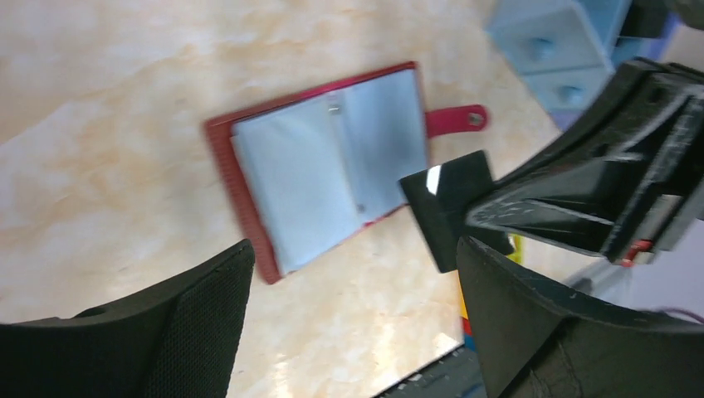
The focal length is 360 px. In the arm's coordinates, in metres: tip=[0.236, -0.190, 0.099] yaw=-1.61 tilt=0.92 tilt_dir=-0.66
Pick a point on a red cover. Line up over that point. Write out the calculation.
Red cover: at (458, 119)
Spot straight below the gripper: (276, 213)
Offset right in the picture ≈ 0.150 m
Offset up in the picture ≈ 0.058 m
Picture right, in the arm's axes = (cos(yaw), sin(yaw)) = (cos(-1.61), sin(-1.61)) = (-0.039, -0.999)
Picture up, in the arm's axes = (-sin(yaw), cos(yaw)) = (0.999, -0.039)
Move = offset right × picture right + offset up × picture up = 0.150 × (-0.039, -0.999) + 0.058 × (0.999, -0.039) = (0.052, -0.152) m
Goal = tip + move = (0.236, -0.190) + (0.052, -0.152) = (0.288, -0.342) m
Distance to move = √(0.052² + (-0.152)²) = 0.161 m
Lined up to begin with (within 0.02 m)? 0.161 ≥ 0.02, so no
